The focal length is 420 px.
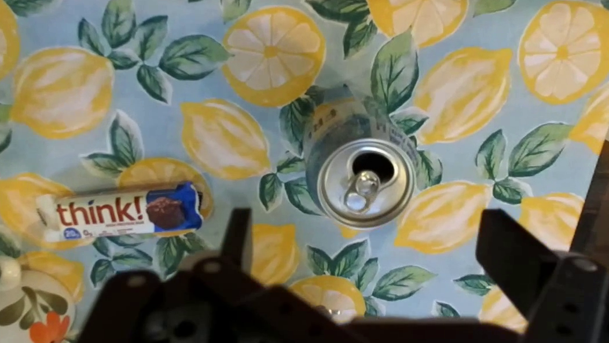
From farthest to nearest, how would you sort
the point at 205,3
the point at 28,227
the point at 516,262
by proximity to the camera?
the point at 28,227 > the point at 205,3 > the point at 516,262

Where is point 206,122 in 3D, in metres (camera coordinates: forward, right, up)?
(0.341, -0.080, 0.040)

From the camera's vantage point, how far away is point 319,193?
0.766 ft

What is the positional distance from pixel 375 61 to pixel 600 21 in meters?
0.17

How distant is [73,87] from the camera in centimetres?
32.8

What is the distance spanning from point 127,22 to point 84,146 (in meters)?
0.11

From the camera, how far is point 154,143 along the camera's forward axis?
34.6cm

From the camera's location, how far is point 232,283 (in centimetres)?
10.6

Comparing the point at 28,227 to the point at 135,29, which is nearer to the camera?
the point at 135,29

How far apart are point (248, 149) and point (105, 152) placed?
119 millimetres

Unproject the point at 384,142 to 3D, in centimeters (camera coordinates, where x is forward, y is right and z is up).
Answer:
(22.5, 4.2, 1.5)

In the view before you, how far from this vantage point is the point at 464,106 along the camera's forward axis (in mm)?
341

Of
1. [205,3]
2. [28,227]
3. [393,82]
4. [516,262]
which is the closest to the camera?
[516,262]

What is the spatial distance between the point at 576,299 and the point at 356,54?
25.8 cm

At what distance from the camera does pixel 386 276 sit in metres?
0.40

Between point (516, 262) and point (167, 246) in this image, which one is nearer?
point (516, 262)

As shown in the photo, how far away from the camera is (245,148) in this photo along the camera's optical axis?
1.147 feet

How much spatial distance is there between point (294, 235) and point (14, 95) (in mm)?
256

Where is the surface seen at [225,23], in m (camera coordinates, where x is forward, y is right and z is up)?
(0.314, -0.059, 0.110)

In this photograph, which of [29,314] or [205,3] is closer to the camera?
[205,3]

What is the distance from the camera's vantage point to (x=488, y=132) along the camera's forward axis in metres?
0.35

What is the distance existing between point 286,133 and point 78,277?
0.24 metres

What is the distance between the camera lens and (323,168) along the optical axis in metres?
0.23
